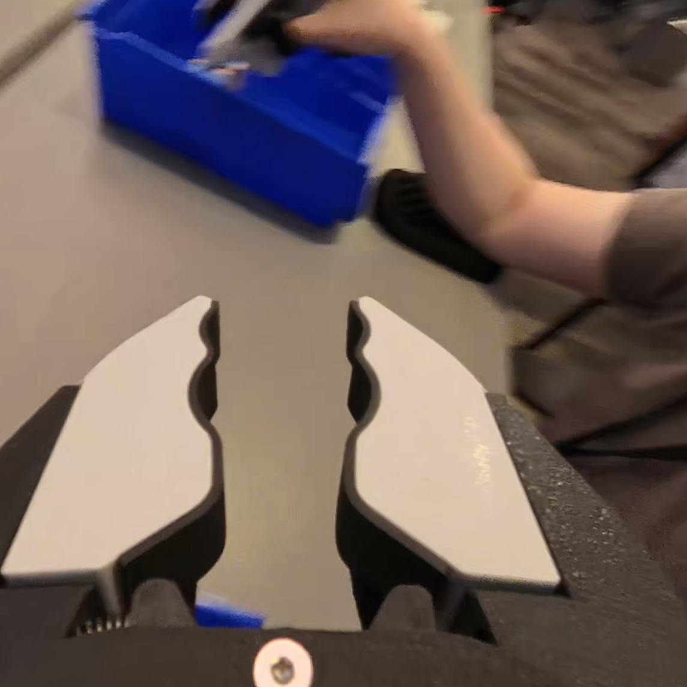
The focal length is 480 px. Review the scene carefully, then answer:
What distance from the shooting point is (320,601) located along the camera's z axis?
1.107 feet

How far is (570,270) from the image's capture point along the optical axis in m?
0.543

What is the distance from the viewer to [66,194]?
400 mm

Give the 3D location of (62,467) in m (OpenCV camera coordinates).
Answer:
(-0.045, 0.019, 0.071)

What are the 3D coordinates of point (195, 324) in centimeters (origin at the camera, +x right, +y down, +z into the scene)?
(-3.6, -0.5, 10.8)

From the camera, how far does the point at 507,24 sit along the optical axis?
131.30 inches

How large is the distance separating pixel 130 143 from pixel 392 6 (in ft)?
0.907

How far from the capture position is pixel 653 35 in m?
3.677

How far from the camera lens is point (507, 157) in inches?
21.18

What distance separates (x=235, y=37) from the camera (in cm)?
38.6

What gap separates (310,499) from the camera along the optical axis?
36.9 centimetres

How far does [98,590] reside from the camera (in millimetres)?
59

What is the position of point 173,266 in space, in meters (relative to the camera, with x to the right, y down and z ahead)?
(-0.156, -0.070, 0.414)
